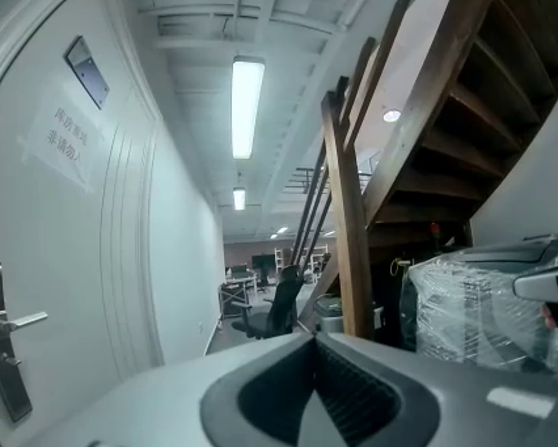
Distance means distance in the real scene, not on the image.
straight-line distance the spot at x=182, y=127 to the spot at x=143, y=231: 126cm
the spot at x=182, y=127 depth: 178cm
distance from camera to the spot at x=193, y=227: 214cm
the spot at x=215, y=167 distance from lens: 283cm
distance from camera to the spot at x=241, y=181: 338cm
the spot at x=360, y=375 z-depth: 6cm
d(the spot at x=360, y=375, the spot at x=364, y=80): 142cm
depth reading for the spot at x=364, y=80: 101cm
